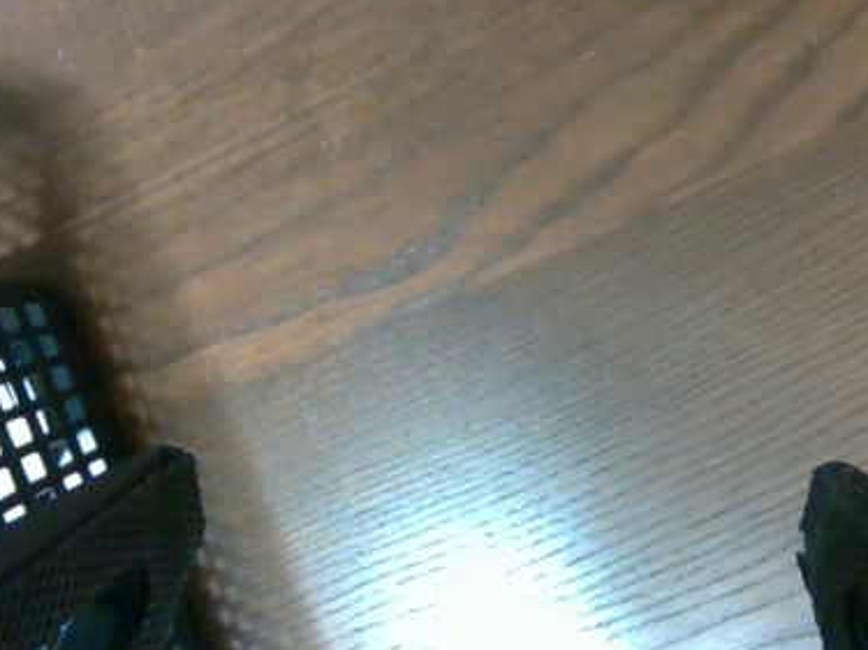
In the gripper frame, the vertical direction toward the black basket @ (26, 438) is down.
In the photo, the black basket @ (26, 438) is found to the left of the gripper.
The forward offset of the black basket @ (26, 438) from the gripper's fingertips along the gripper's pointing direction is 11.8 cm.
